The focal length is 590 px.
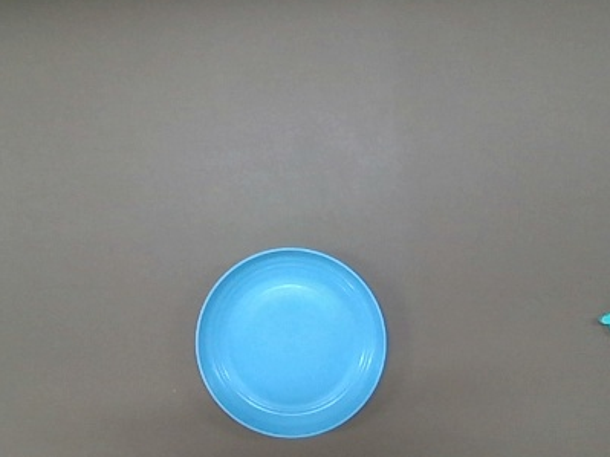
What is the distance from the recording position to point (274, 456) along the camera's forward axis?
0.626m

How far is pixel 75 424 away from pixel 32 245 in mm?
202

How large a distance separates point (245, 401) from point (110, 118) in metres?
0.338

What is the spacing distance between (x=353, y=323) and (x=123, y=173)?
29.6 centimetres

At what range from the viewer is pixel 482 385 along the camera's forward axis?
0.632 meters

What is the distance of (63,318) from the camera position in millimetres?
629

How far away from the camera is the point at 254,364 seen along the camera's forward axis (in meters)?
0.621

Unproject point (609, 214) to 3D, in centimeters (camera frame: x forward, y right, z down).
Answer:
(64.2, 32.1, -1.4)

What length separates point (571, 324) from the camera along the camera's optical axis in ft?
2.087

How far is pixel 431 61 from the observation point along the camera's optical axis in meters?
0.647

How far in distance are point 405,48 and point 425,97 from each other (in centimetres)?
5.7

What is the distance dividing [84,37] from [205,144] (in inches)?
7.05

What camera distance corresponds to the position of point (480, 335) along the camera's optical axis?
2.081ft

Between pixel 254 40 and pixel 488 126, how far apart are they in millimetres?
266

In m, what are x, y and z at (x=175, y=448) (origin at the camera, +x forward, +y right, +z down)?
(0.624, -0.141, 0.239)

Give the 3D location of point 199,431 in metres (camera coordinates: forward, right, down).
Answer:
(0.626, -0.114, 0.220)

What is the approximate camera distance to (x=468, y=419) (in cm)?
63.0

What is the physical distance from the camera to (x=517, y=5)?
2.135ft
